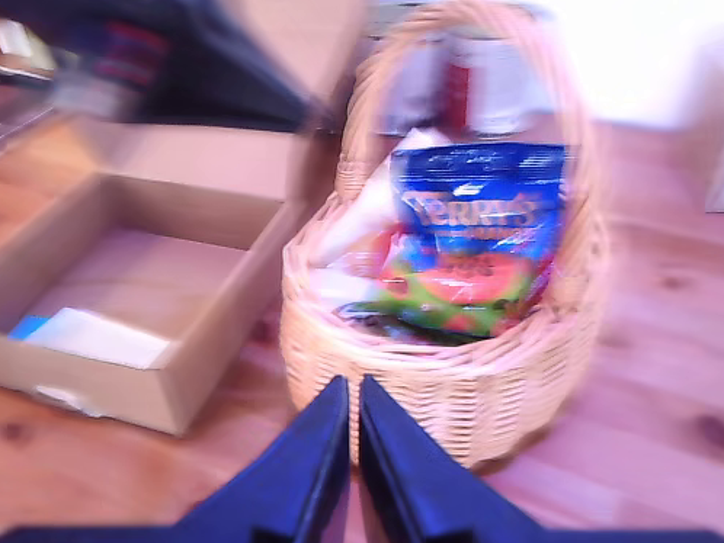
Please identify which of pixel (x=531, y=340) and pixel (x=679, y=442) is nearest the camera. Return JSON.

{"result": "pixel (x=531, y=340)"}

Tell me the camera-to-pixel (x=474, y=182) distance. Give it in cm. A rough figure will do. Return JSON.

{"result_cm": 42}

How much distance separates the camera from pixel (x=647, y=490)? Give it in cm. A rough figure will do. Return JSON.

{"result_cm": 41}

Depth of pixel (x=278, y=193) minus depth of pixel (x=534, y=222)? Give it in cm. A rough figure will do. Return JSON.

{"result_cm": 14}

